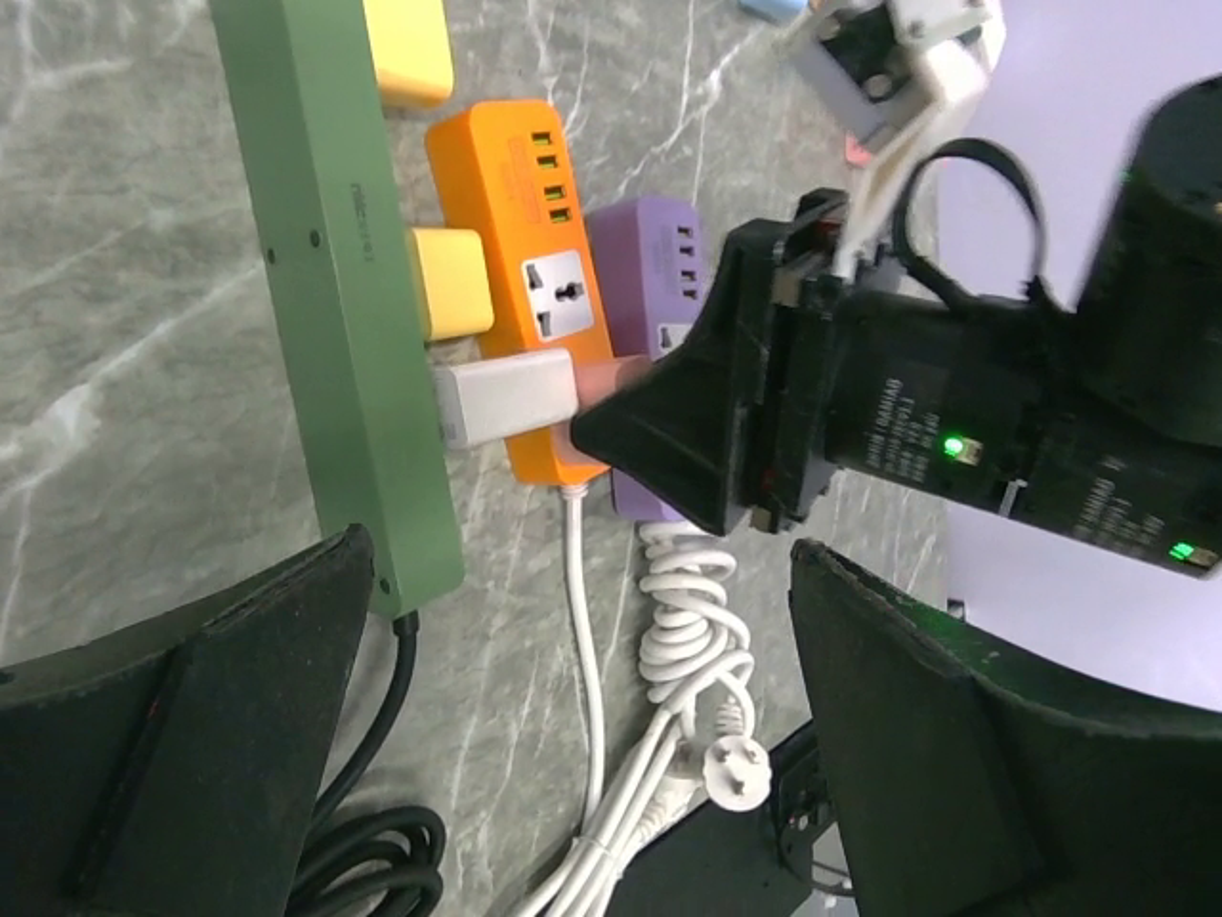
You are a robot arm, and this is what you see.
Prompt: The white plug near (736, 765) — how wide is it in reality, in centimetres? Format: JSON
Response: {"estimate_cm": 3.3}

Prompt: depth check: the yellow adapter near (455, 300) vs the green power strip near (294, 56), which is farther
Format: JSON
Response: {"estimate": "yellow adapter"}

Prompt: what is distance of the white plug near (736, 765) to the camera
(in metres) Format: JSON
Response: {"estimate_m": 0.366}

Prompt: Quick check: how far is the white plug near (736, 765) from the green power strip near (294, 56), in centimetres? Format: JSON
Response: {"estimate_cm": 34.4}

